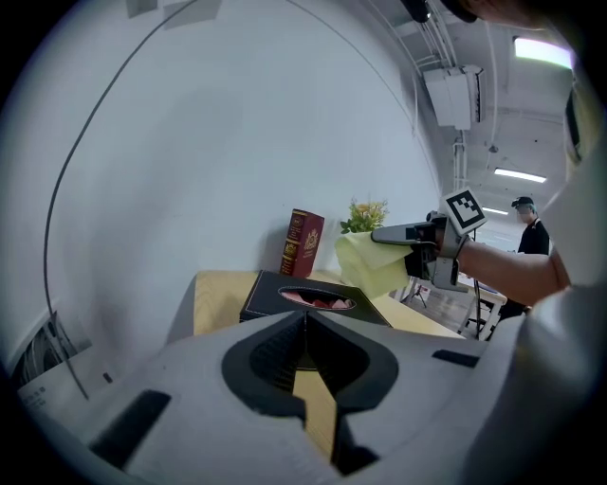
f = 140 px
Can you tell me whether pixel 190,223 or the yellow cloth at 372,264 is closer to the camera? The yellow cloth at 372,264.
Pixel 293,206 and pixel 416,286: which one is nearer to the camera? Pixel 293,206.
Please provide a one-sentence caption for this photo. A wide-angle view from a gripper shows a tabletop scene beside a white wall, with a person working nearby and another standing in the background.
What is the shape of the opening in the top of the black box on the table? Oval
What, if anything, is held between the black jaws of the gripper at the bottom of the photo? The black jaws at the bottom of the photo are not holding anything.
